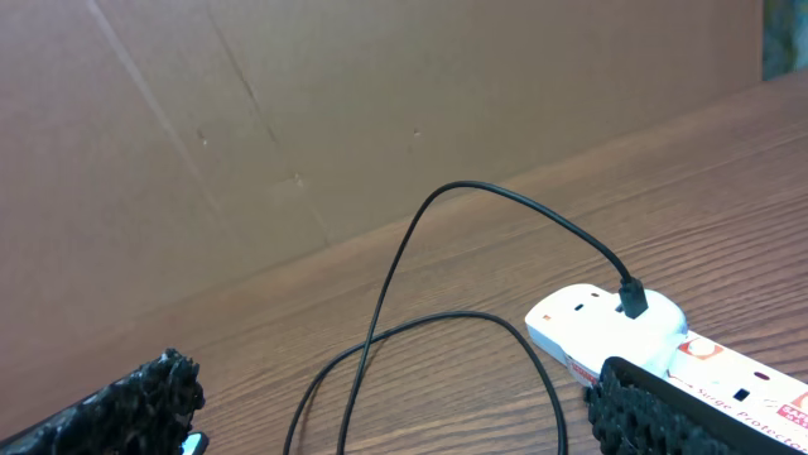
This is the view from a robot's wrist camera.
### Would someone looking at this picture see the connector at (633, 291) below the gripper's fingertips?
no

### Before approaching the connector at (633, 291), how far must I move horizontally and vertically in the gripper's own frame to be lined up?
right 13.3 cm, down 6.1 cm

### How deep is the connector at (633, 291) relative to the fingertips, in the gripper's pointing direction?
about 12.7 cm

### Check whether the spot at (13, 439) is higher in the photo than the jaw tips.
no

